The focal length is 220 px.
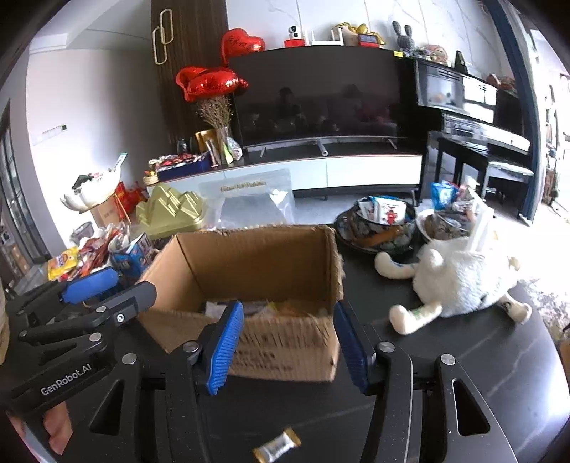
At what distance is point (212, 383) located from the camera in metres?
0.07

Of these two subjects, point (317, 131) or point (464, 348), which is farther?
point (317, 131)

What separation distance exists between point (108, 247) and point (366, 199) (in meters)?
0.60

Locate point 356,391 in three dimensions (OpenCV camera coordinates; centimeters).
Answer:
(9.0, 19.3, 23.4)

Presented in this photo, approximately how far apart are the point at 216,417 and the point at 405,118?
6.168 feet

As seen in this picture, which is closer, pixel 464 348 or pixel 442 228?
pixel 464 348

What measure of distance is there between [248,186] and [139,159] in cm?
301.7

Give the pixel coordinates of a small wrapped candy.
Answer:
(278,445)

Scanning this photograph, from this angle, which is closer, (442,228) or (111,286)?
(111,286)

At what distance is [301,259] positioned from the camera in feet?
1.03

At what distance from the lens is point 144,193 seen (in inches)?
91.01

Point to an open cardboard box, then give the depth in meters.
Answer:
(256, 259), 0.321 meters

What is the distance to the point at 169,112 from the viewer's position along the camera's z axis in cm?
135.9

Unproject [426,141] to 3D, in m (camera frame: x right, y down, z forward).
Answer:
(0.923, -0.689, 1.131)

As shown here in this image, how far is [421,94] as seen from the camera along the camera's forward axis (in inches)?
41.37

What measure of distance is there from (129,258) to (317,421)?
0.42 metres

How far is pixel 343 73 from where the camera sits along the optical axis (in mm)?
1131

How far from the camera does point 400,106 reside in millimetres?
1243

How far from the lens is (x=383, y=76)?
1.11m

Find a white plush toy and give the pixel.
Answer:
(459, 278)
